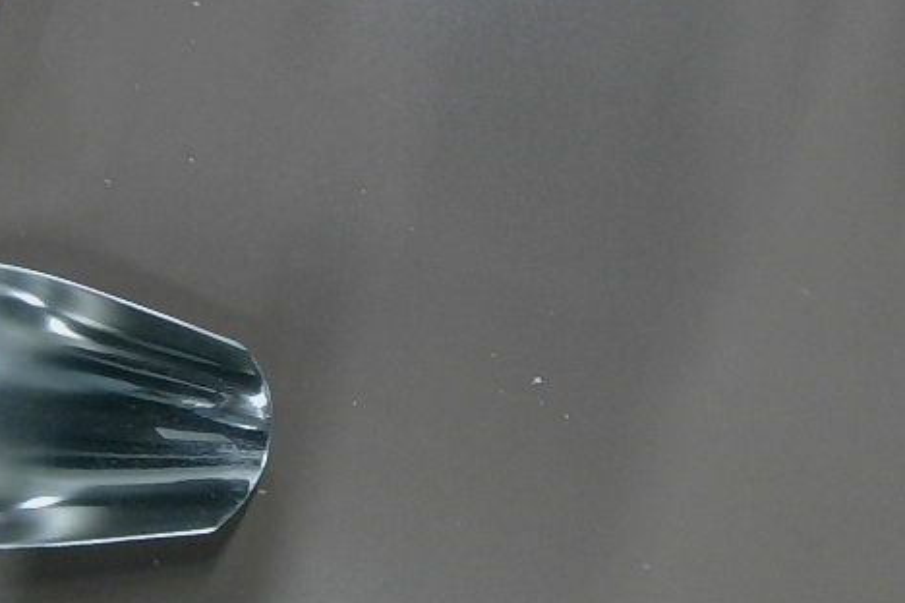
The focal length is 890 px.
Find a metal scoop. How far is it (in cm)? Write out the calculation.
Location: (14, 406)
Edges: (1, 265), (1, 545)
Size in the image = 545 - 265 = 280 px
True size ≈ 10.1 cm
Depth = focal length × true size / size in the image = 890 × 10.1 / 280 = 32.1 cm
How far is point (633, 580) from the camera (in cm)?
33.8
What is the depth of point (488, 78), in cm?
35.5
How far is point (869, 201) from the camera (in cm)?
34.8
